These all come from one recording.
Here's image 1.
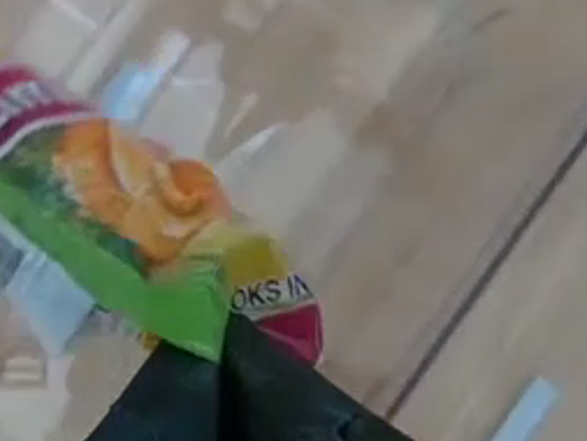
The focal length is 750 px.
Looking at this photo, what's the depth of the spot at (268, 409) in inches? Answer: roughly 3.0 in
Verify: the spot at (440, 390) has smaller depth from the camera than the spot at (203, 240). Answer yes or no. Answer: no
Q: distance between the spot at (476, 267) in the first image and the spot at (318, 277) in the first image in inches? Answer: roughly 2.1 in
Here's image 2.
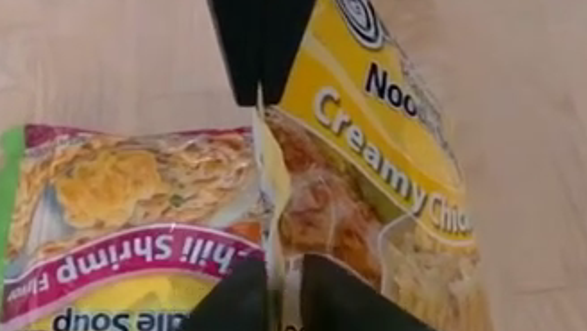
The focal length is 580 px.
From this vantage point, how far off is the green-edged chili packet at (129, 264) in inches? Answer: roughly 7.2 in
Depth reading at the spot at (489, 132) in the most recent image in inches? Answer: roughly 9.8 in
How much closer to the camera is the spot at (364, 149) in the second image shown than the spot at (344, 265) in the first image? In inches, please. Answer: 4.7 in
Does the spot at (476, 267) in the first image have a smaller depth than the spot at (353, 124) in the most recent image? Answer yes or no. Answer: no
